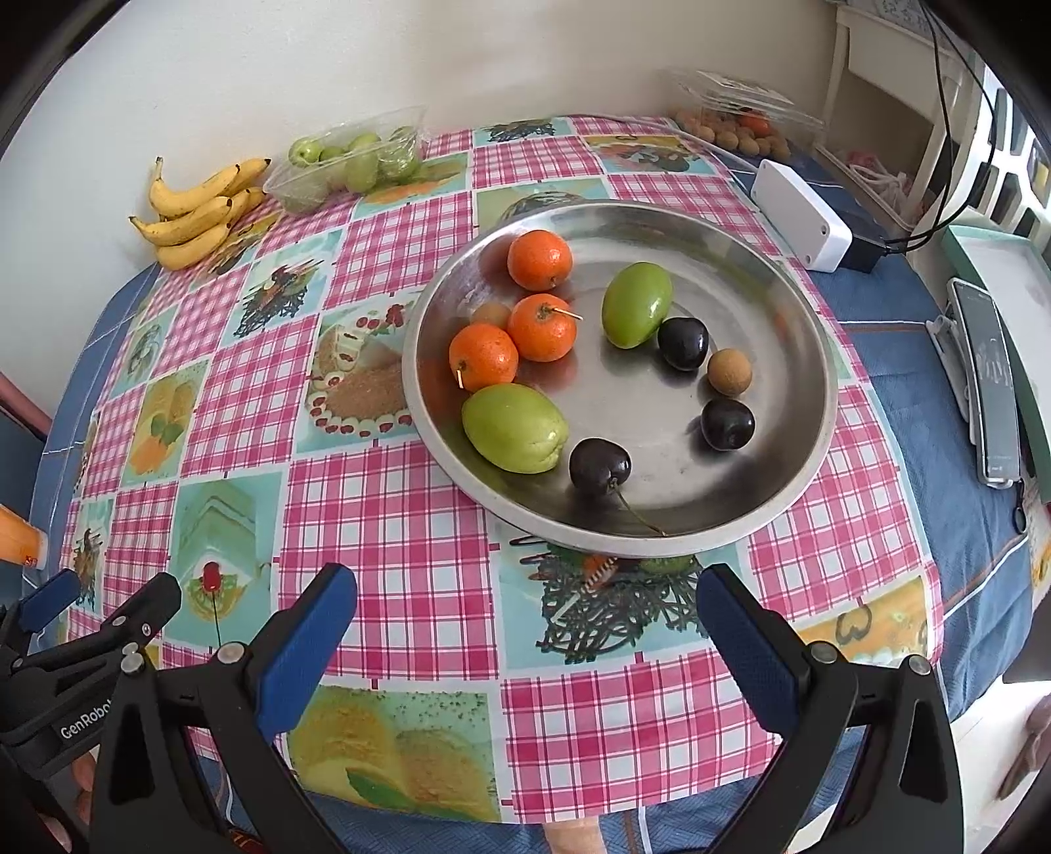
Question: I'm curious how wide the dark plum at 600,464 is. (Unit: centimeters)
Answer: Around 2.8 cm across.

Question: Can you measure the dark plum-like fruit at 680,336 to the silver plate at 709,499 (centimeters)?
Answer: roughly 8.7 cm

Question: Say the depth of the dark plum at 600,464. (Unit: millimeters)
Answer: 176 mm.

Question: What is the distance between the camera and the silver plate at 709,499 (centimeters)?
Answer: Estimated at 17.7 cm.

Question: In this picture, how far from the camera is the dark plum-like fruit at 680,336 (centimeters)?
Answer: I'd estimate 19.8 cm.

